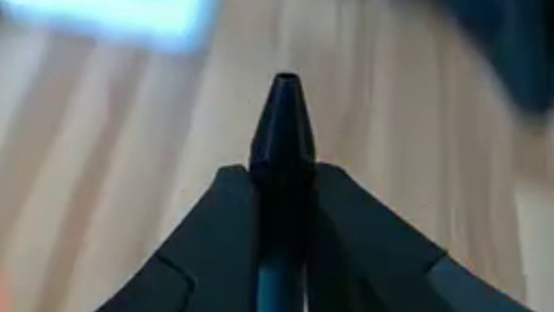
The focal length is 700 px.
the surface at (481, 298) depth value ... 69 mm
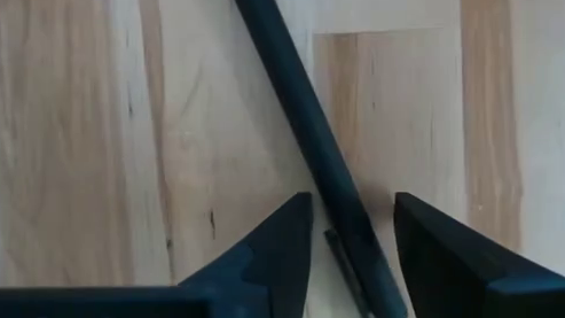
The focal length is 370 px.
the surface at (534, 141) depth value ... 106 mm
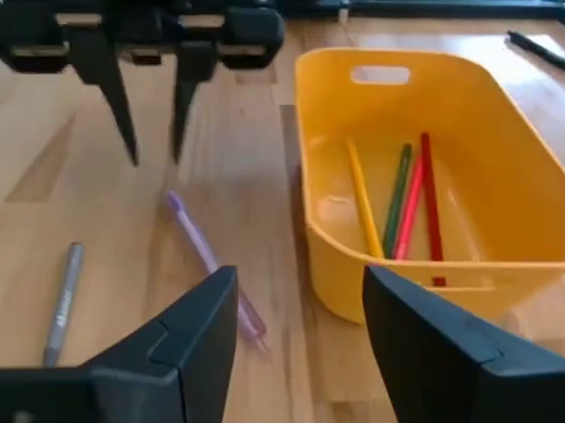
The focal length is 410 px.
the surface at (158, 10) depth value ... 245 mm
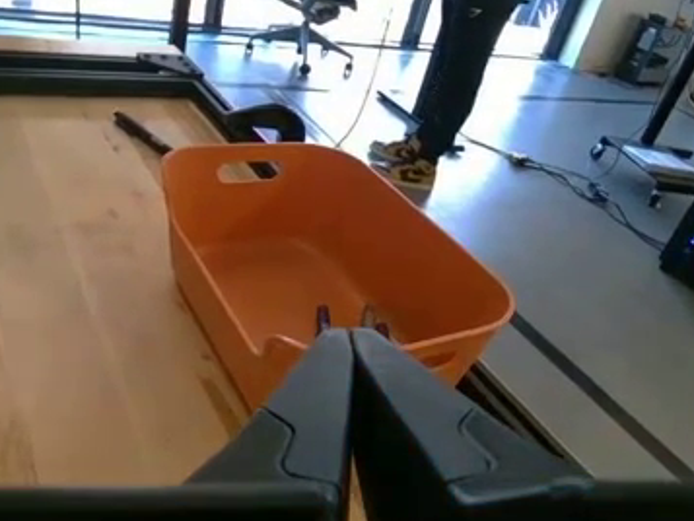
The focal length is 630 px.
the surface at (525, 226) depth value ... 2657 mm
